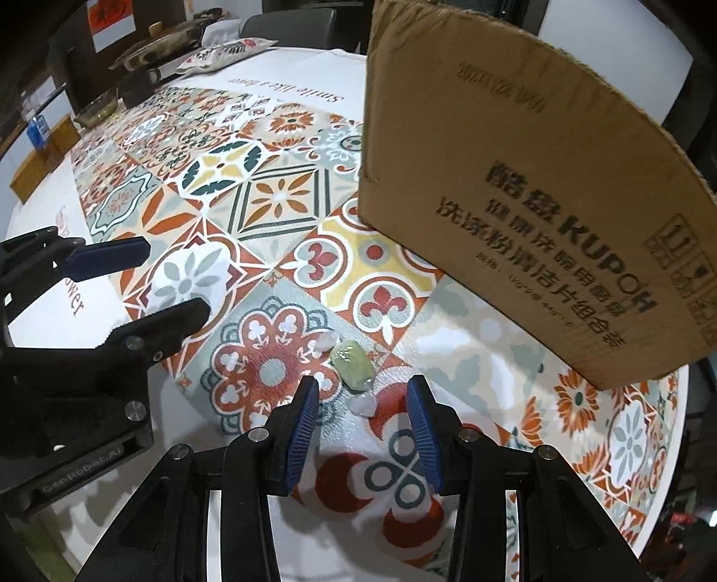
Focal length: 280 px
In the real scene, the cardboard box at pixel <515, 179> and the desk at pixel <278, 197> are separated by 17.1 centimetres, point to point.
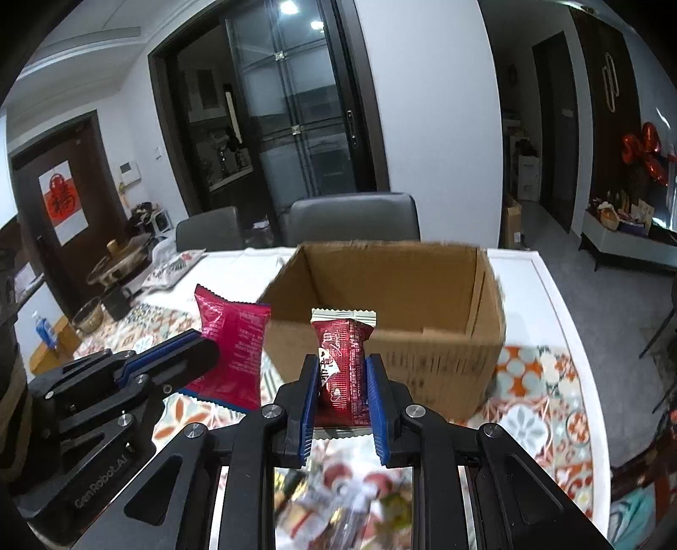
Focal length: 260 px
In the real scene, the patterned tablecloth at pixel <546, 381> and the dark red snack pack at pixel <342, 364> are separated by 32.6 centimetres, point to point.
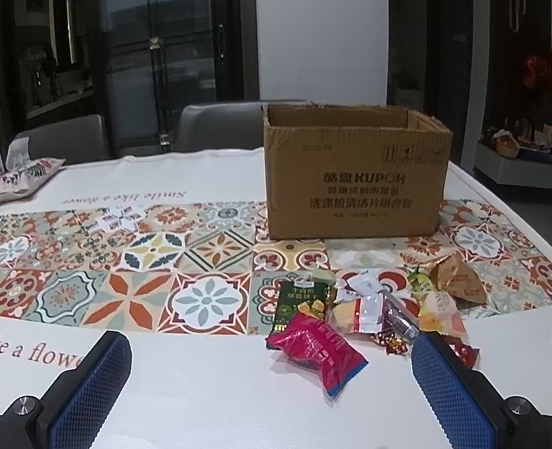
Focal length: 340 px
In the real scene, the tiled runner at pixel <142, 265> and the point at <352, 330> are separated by 26.7 centimetres, point to point.
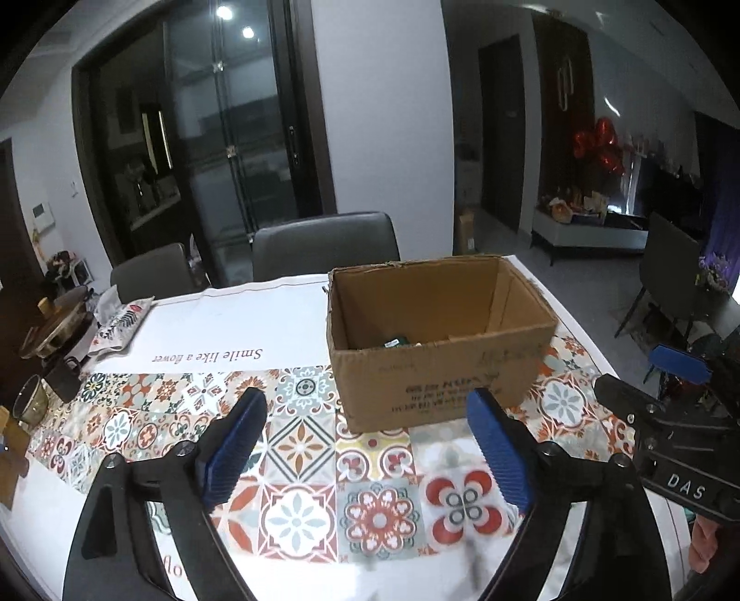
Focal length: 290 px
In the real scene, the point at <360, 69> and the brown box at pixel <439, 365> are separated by 129.3 centimetres, point to point.
